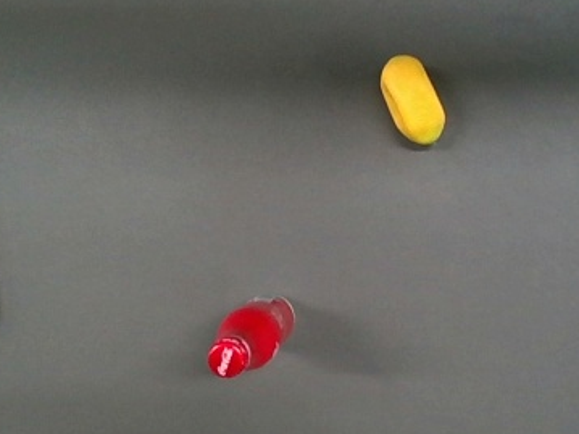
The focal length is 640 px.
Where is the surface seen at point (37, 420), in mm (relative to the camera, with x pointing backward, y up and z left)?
(-680, -214, 263)

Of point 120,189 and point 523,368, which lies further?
point 120,189

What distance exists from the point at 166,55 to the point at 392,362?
382 millimetres

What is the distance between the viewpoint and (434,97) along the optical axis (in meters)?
0.579

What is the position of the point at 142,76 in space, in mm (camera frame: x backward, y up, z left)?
(-660, 141, 147)

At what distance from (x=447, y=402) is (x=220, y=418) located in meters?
0.231

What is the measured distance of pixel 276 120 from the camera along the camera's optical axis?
64.1 cm

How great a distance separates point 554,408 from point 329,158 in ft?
1.082

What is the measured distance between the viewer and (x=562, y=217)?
1.986 feet

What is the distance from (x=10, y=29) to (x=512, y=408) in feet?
2.077

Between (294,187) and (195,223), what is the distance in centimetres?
10.6

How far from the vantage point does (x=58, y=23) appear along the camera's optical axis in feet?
2.205

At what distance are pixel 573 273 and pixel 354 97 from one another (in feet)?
0.896

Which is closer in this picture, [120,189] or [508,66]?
[508,66]

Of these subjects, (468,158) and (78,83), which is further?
(78,83)

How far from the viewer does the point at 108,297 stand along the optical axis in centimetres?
66.4

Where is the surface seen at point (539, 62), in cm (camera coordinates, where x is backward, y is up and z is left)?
(-60.9, 14.8, -24.0)

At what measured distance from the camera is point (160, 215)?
2.157ft

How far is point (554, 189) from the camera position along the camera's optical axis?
1.988ft

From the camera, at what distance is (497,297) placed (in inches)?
24.18

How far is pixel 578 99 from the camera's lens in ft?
1.984
